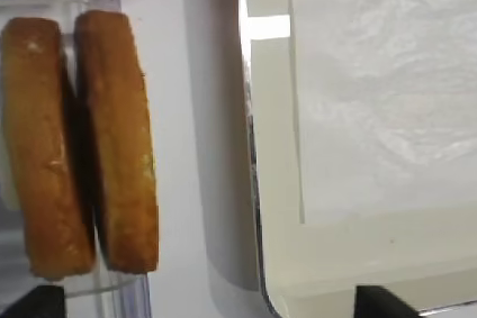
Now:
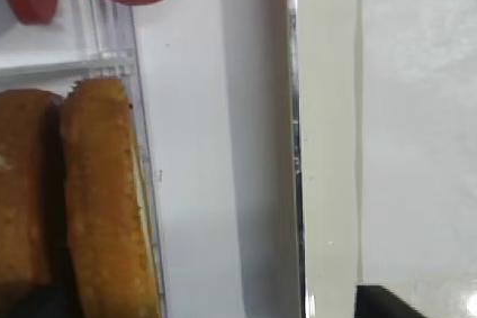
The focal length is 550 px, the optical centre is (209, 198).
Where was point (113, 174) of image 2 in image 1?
[124, 50]
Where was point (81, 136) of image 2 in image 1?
[97, 27]
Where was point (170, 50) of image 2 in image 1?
[142, 22]
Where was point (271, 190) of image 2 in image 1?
[227, 143]
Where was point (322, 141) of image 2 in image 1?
[266, 100]
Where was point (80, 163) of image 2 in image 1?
[98, 44]
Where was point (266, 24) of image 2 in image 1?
[218, 5]
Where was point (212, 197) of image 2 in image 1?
[177, 148]
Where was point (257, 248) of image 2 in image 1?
[216, 195]
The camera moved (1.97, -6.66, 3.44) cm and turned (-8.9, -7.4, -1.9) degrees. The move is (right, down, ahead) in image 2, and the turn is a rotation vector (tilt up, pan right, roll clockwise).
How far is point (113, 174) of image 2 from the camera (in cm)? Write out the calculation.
In image 1: (124, 50)
Lens distortion: small
Without the rotation = (124, 50) rotated by (8.9, 7.4, 1.9) degrees = (200, -46)
Parallax in y = -46 - 174 = -220 px
Pixels from centre = -46 - 198 = -244 px
Depth = (focal length · move down - pixels from centre · move ahead) / parallax = (550 · (-6.66) - (-244) · 3.44) / (-220) = (-3663 - (-839.36)) / (-220) = -2823.64 / (-220) = 12.8 cm
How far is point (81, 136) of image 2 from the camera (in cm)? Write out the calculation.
In image 1: (97, 27)
Lens distortion: small
Without the rotation = (97, 27) rotated by (8.9, 7.4, 1.9) degrees = (172, -71)
Parallax in y = -71 - 136 = -207 px
Pixels from centre = -71 - 198 = -269 px
Depth = (focal length · move down - pixels from centre · move ahead) / parallax = (550 · (-6.66) - (-269) · 3.44) / (-207) = (-3663 - (-925.36)) / (-207) = -2737.64 / (-207) = 13.2 cm
